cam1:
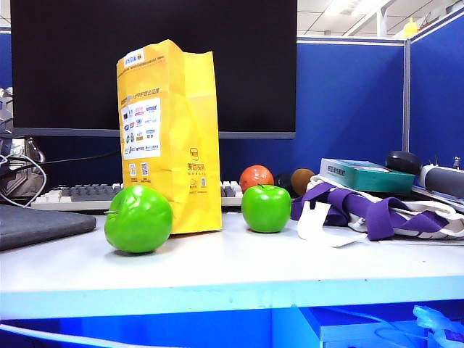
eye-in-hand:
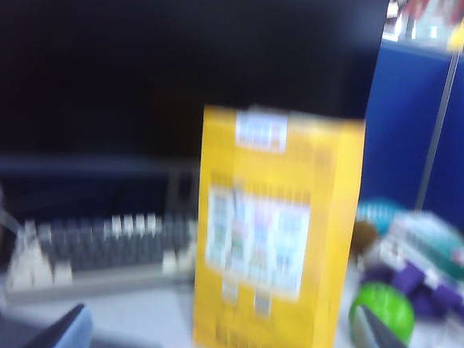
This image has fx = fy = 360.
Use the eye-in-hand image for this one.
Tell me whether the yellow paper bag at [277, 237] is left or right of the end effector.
right
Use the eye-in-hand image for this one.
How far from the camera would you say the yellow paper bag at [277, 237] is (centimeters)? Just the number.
35.9
